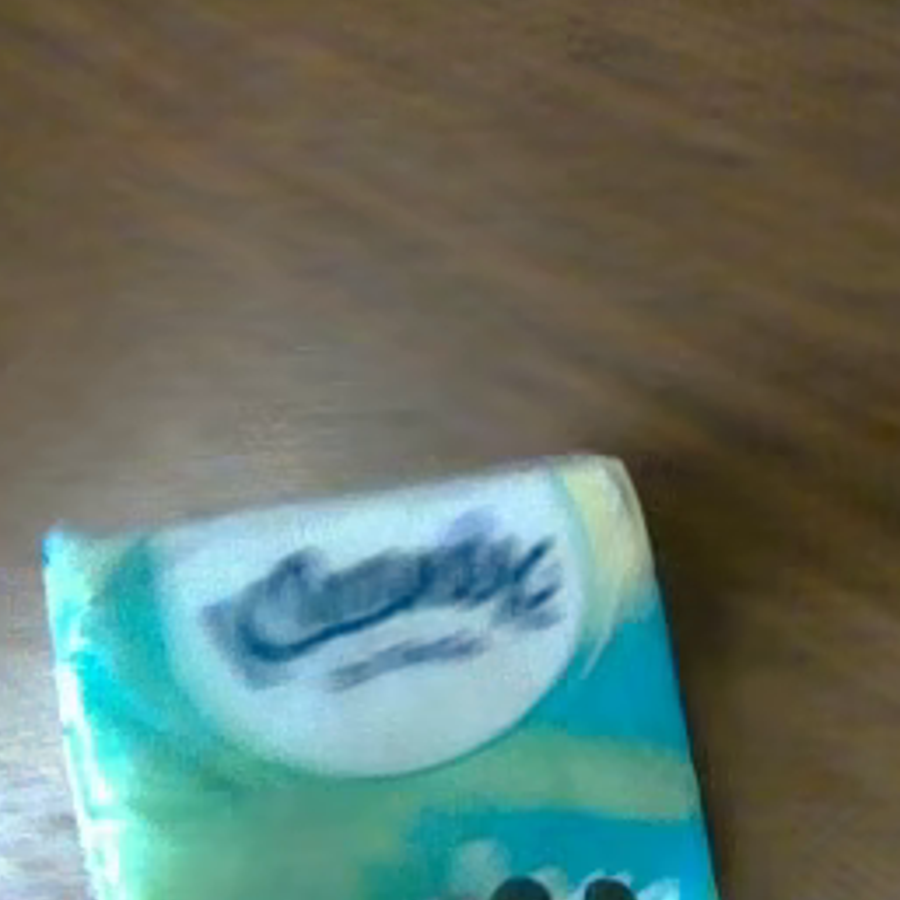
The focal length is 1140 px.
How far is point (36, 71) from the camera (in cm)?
15.7
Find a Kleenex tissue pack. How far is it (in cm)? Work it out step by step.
Pixel: (369, 677)
Edge pixels: (90, 860), (686, 751)
Apparent size = sqrt((686 - 90)**2 + (860 - 751)**2) = 606 px
Actual size ~ 5.4 cm
Depth = focal length * actual size / apparent size = 1140 * 5.4 / 606 = 10.2 cm
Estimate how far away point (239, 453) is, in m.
0.147
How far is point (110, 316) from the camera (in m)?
0.154
